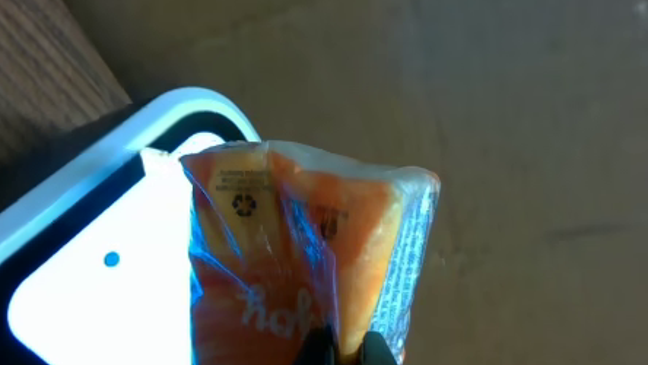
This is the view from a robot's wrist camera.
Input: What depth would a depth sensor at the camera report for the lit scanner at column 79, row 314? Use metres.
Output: About 0.116 m.
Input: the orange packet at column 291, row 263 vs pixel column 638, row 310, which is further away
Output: Pixel column 638, row 310.
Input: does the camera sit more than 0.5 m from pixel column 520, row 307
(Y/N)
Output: N
